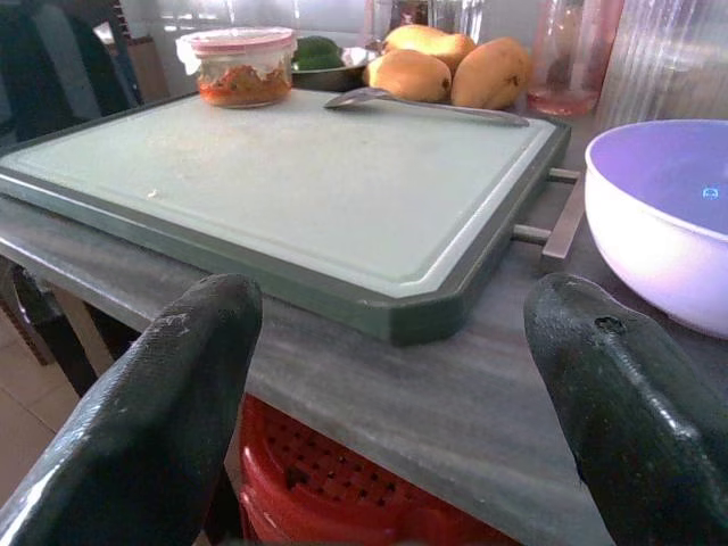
Relative to the camera, pixel (245, 250) sits at a depth of 23.5 cm.
The z-distance from the camera to pixel (430, 32) is 52.7 cm.
The range from the camera to pixel (468, 209) is 26.3 cm.
Seen from the camera, pixel (355, 88) lies at a depth of 55.4 cm.
